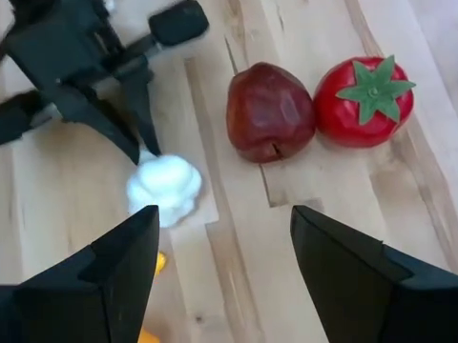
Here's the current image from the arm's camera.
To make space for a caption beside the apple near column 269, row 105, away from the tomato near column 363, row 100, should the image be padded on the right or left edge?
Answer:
left
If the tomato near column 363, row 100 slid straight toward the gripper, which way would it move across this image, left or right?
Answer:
left
